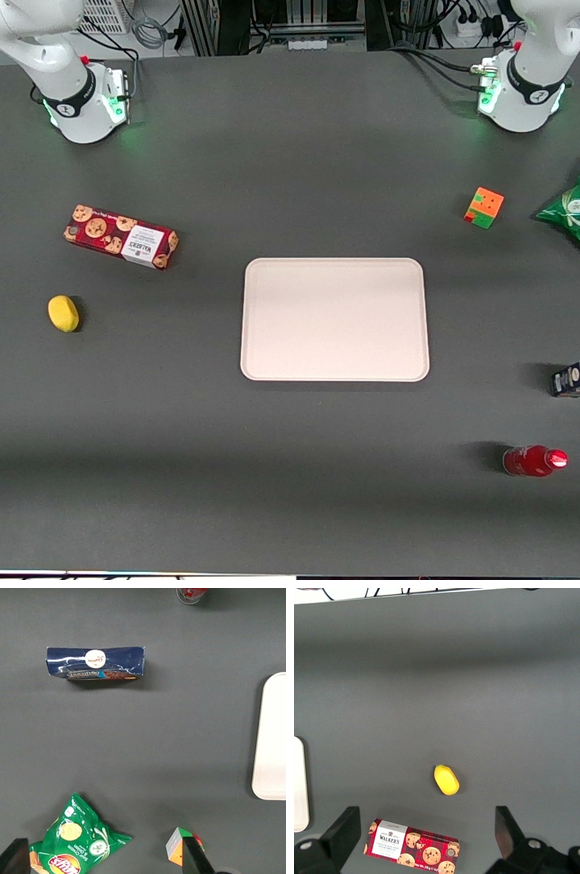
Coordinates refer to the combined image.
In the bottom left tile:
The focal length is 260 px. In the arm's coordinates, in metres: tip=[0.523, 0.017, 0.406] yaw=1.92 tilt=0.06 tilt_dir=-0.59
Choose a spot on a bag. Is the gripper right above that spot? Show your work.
Bag: at (75, 846)
Going straight down, the gripper lands at: (124, 741)
Offset right in the picture ~ -0.103 m
Offset up in the picture ~ -0.214 m
Picture right, in the arm's axes = (cos(yaw), sin(yaw)) = (cos(1.92), sin(1.92)) = (-0.342, 0.940)
Picture up, in the arm's axes = (-sin(yaw), cos(yaw)) = (-0.940, -0.342)
Move = offset right * picture right + offset up * picture up = -0.103 * (-0.342, 0.940) + (-0.214) * (-0.940, -0.342) = (0.236, -0.024) m
New position = tip + move = (0.523, 0.017) + (0.236, -0.024) = (0.759, -0.007) m
Length of the move = sqrt(0.236**2 + (-0.024)**2) = 0.237 m
Lined up (within 0.02 m)? 0.237 >= 0.02, so no
